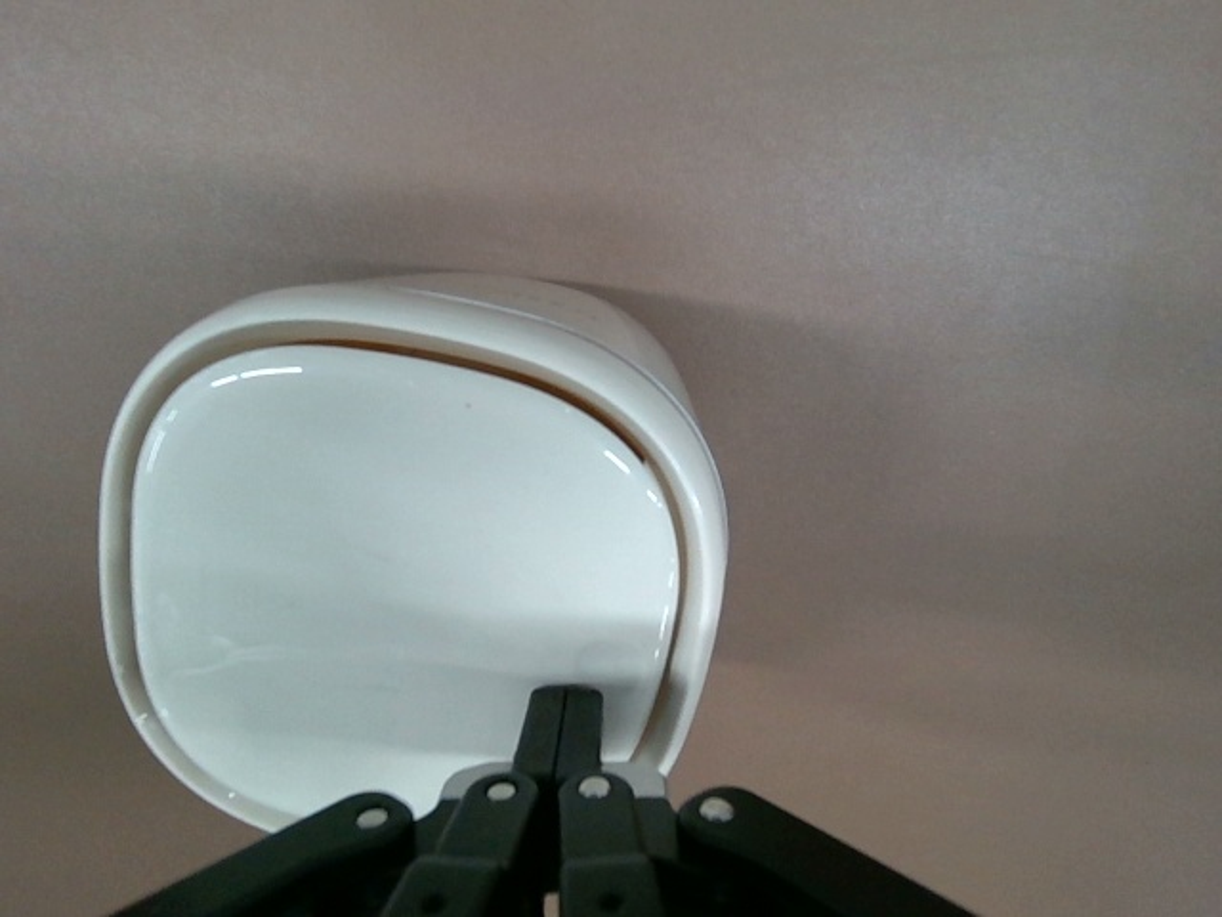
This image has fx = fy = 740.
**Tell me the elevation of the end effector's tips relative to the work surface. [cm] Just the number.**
13.8

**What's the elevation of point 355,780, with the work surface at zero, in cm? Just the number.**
13.6

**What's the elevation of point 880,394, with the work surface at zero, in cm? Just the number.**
0.0

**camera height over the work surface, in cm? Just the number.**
26.9

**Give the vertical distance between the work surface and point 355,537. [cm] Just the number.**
13.7

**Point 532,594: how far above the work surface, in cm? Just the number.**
13.7

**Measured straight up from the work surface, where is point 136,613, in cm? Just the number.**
13.7

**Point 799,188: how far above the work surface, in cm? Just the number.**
0.0

